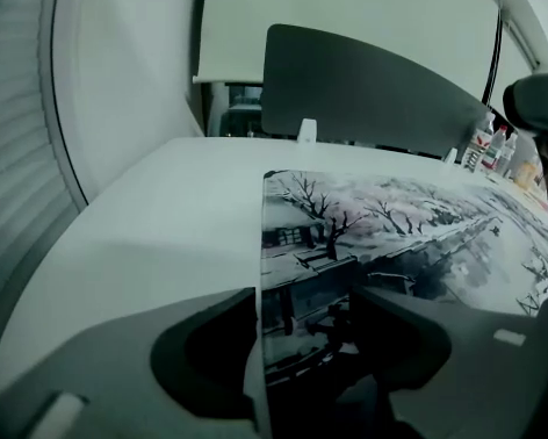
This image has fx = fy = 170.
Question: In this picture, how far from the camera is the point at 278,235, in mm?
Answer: 163 mm

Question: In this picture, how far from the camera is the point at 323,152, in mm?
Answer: 348 mm

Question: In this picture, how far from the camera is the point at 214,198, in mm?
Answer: 209 mm

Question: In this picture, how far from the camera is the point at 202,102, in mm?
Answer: 645 mm

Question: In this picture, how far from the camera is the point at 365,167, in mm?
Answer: 299 mm

